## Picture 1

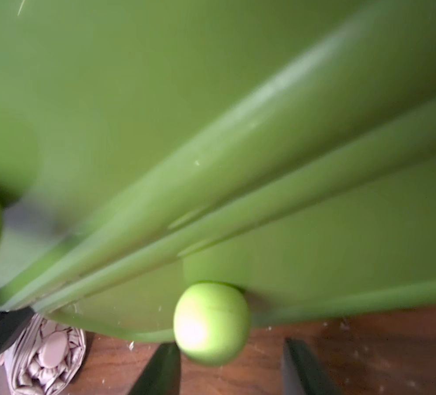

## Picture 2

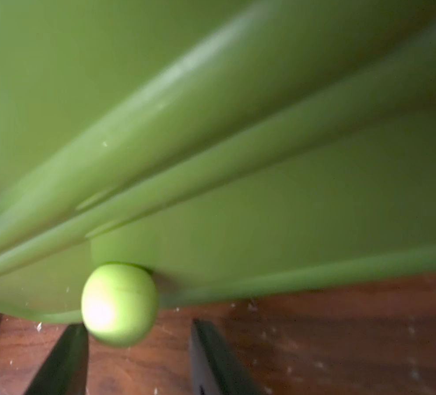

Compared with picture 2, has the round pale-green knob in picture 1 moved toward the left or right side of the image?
right
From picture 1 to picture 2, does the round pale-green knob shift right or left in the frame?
left
